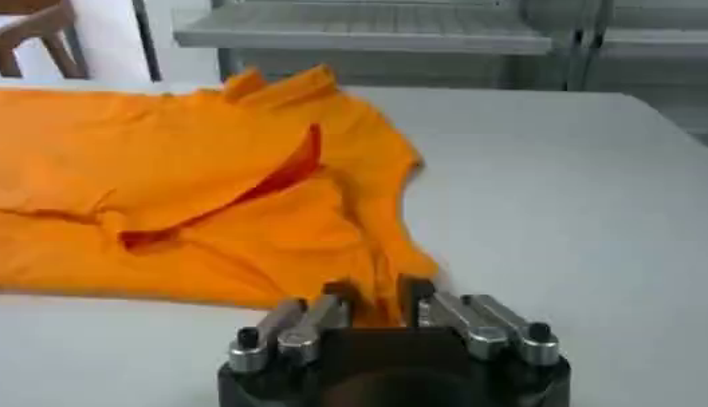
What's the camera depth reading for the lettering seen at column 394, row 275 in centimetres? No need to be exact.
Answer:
Not in frame
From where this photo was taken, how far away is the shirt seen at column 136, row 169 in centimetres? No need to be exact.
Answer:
36 centimeters
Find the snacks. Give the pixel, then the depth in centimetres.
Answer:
Not in frame
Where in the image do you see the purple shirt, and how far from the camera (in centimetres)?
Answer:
No purple shirt visible
